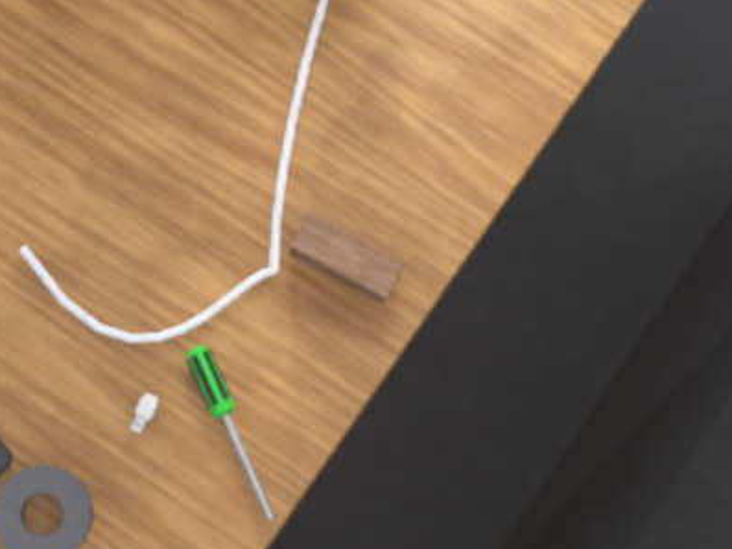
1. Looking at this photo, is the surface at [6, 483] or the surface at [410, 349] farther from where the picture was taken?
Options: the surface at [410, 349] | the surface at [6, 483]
the surface at [410, 349]
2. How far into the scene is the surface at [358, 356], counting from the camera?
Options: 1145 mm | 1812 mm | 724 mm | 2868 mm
1145 mm
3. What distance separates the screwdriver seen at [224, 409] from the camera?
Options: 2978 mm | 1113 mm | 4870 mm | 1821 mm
1113 mm
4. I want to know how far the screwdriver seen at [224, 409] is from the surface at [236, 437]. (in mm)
23 mm
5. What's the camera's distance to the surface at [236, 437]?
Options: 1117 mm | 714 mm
1117 mm
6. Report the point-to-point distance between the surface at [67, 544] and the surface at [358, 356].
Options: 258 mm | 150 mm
258 mm
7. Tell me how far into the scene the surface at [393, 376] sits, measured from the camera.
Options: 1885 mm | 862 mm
1885 mm
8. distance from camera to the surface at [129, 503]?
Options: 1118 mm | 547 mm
1118 mm
